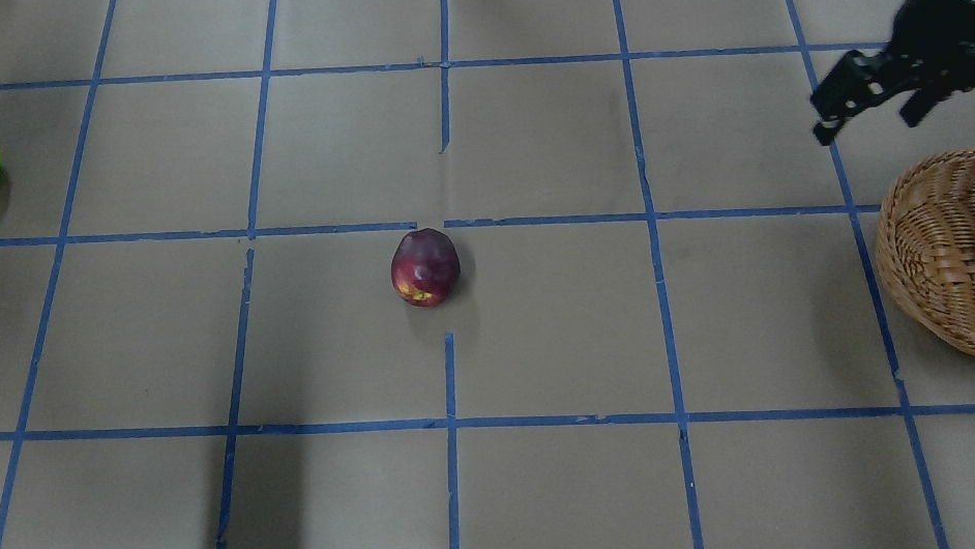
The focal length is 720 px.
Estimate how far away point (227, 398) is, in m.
0.809
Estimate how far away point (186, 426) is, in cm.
79.9
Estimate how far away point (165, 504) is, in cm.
76.7
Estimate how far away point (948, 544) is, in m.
0.716
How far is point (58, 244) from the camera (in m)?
0.903
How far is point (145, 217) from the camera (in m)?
0.910
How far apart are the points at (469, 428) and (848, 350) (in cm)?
42.6
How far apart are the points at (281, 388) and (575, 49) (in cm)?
58.5
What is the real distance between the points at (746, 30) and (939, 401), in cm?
51.3
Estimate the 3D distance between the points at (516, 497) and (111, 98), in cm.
73.9
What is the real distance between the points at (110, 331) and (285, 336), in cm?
20.9
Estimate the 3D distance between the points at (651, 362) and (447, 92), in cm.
43.0
